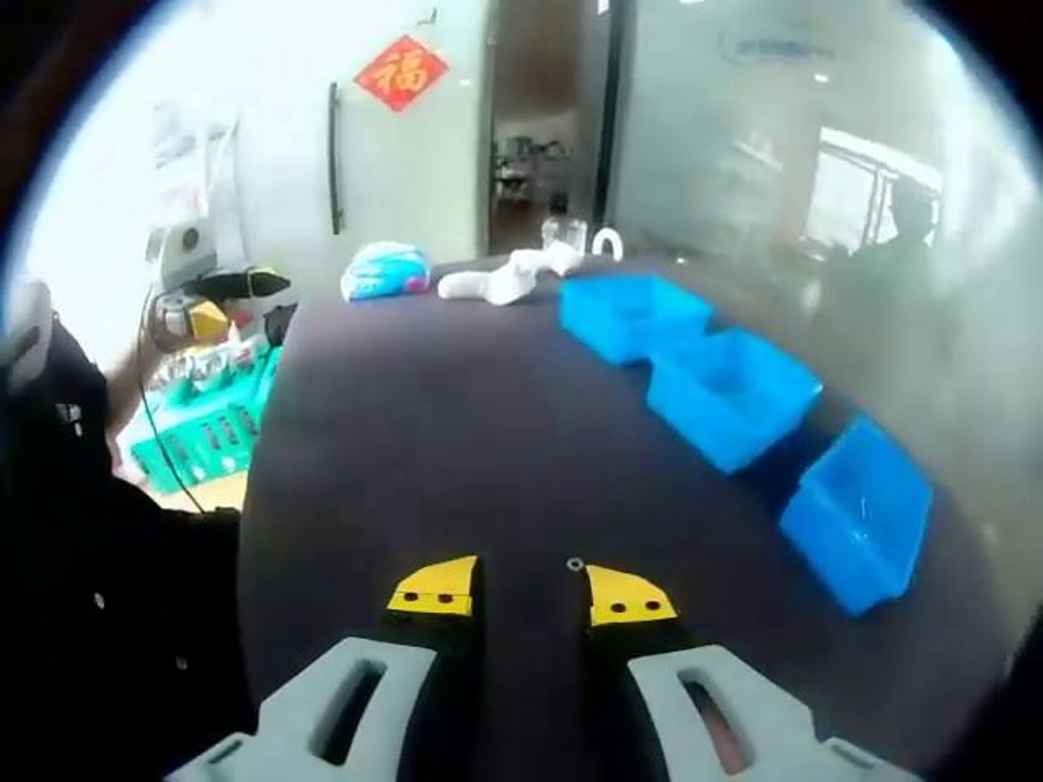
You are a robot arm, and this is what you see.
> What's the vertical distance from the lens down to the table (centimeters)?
The lens's height over the table is 18.8 centimeters.
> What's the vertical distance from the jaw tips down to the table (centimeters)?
The fingertips are 6.6 centimeters off the table.
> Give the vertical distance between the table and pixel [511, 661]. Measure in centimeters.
Relative to the table, the height of pixel [511, 661] is 0.0 centimeters.
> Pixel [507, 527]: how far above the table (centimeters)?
Relative to the table, the height of pixel [507, 527] is 0.0 centimeters.
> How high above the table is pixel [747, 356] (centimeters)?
Measured up from the table, pixel [747, 356] is at 2.6 centimeters.
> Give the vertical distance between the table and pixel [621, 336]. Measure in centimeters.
Relative to the table, the height of pixel [621, 336] is 3.2 centimeters.
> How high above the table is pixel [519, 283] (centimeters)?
Measured up from the table, pixel [519, 283] is at 2.8 centimeters.
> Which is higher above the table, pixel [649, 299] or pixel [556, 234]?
The one that's higher is pixel [556, 234].
